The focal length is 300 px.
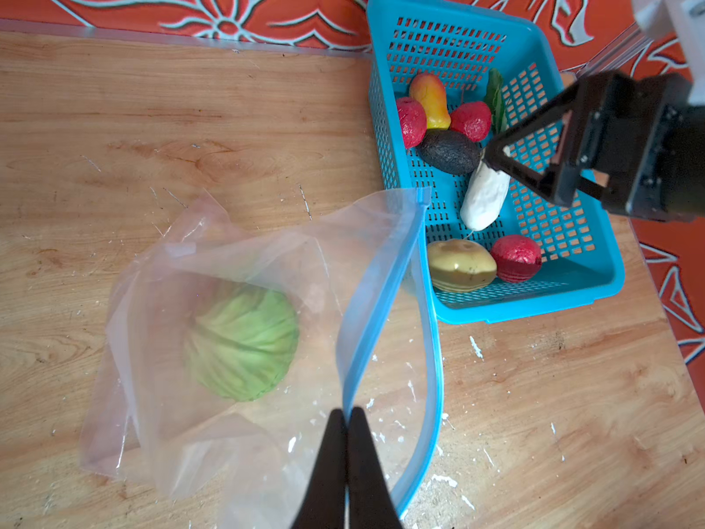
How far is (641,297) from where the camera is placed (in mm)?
501

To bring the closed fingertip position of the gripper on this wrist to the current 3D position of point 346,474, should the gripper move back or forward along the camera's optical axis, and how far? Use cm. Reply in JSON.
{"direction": "back", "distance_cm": 2.5}

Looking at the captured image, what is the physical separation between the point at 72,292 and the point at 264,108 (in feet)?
0.92

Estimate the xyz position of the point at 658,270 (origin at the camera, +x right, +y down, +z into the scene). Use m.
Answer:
(0.575, 0.011, 0.572)

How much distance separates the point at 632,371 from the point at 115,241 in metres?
0.70

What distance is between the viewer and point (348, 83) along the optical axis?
0.42 meters

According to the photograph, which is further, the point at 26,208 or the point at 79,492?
the point at 26,208

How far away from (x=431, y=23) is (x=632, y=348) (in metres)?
0.53

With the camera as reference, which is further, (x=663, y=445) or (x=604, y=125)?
(x=663, y=445)

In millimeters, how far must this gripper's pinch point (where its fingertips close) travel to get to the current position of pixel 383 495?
33

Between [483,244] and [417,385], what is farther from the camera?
[483,244]

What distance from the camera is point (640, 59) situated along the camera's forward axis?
1.803 feet

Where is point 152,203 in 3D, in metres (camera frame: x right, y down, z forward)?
(-0.217, -0.062, 0.312)

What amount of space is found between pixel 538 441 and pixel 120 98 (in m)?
0.63

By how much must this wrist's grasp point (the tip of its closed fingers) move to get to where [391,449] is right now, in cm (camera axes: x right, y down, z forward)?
(4.5, 14.1, 23.7)

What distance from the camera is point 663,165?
167 mm

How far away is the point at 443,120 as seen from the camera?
0.41 m

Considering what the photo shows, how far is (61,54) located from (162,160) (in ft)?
0.52

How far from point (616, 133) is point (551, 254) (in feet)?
0.88

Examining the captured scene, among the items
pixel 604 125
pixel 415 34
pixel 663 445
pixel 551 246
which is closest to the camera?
pixel 604 125

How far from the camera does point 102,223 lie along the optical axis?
0.29m

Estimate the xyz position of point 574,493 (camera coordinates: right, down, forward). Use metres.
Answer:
(0.277, 0.267, 0.387)

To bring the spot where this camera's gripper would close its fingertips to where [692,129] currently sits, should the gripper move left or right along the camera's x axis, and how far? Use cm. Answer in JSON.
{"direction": "right", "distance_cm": 18.2}

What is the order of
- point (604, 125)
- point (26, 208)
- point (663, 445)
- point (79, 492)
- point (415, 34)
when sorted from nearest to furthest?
point (604, 125) → point (79, 492) → point (26, 208) → point (415, 34) → point (663, 445)

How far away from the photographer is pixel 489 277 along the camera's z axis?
34.8 cm

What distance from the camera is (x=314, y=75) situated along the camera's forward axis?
1.338 ft

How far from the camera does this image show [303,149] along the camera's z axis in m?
0.38
